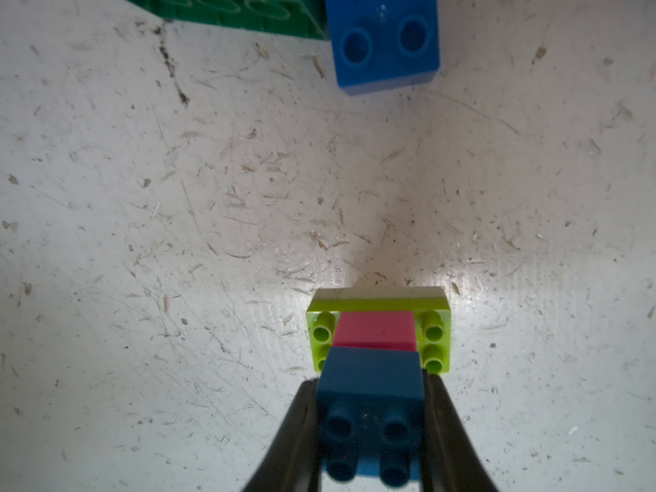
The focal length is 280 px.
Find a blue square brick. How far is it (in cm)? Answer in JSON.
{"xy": [382, 33], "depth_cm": 8.0}
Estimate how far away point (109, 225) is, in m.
0.13
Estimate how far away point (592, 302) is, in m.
0.12
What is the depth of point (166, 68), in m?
0.11
